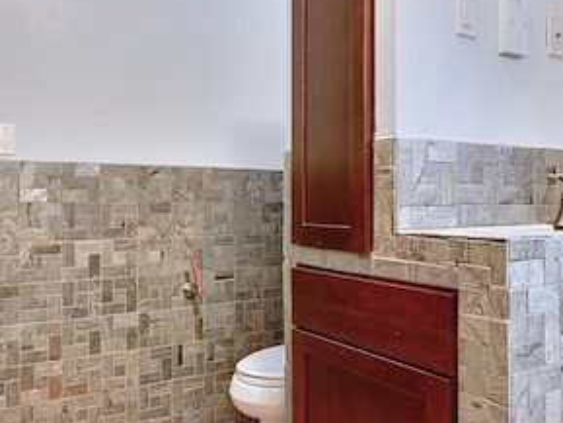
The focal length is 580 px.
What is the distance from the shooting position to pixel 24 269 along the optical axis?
6.97 feet

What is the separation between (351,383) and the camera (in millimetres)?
1512

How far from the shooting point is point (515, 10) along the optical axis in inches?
66.0

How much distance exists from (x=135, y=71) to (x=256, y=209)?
33.0 inches

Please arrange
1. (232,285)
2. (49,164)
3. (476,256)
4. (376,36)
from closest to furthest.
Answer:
(476,256) < (376,36) < (49,164) < (232,285)

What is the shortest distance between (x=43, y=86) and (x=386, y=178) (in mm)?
1436

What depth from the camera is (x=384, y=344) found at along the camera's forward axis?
1.41 metres

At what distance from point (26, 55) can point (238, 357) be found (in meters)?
1.58

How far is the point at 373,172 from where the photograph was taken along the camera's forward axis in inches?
58.3

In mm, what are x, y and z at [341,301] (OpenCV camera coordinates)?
(156, 235, 1542)

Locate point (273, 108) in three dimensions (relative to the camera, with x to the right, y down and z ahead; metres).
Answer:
(-0.04, -0.51, 2.82)

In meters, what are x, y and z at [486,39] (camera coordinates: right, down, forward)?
(0.56, -0.48, 1.63)

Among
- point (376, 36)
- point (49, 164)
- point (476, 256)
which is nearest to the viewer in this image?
point (476, 256)

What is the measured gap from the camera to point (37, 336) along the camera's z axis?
7.08ft

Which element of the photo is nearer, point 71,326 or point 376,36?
point 376,36

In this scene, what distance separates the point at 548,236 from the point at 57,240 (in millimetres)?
1715

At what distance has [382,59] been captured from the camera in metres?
1.46

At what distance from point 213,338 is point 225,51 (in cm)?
131

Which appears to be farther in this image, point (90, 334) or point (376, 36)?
point (90, 334)

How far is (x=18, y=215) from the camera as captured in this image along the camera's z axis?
6.93ft

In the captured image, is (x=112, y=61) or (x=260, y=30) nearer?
(x=112, y=61)

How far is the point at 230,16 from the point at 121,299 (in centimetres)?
137

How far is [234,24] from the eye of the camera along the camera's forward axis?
8.78 feet
